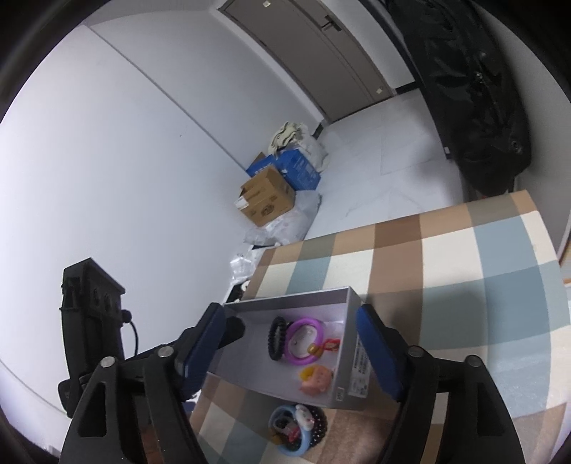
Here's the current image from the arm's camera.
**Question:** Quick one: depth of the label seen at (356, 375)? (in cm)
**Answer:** 14.6

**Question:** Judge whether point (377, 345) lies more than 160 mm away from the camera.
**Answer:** nope

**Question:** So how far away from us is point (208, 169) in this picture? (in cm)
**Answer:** 115.2

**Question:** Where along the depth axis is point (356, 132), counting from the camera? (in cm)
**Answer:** 160.6

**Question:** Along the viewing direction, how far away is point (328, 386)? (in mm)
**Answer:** 170

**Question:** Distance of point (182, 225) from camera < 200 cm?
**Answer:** yep

